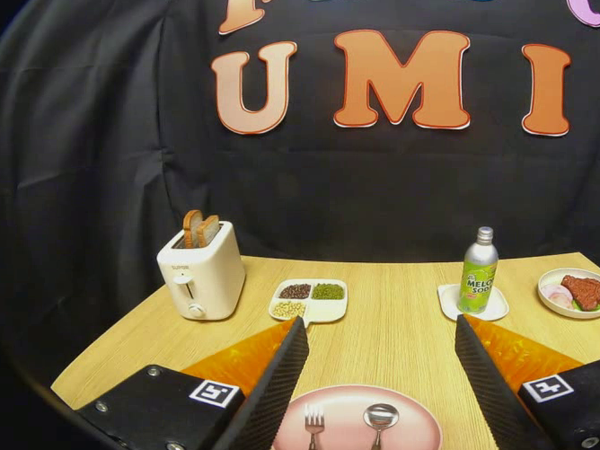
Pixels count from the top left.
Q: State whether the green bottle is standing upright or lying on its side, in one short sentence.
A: The green bottle is standing upright.
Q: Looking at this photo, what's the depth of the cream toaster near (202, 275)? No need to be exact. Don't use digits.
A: Forty-nine centimetres.
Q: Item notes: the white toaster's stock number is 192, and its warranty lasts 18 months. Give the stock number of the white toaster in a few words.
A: Stock number 192
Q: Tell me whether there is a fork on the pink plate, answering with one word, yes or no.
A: Yes
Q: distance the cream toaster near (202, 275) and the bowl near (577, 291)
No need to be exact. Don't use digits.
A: Seventy-three centimetres.
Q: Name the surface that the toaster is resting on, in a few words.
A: A light wooden table
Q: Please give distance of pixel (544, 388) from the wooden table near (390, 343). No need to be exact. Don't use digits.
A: Forty-three centimetres.
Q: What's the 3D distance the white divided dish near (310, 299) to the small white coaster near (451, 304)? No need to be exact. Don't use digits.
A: Twenty-eight centimetres.
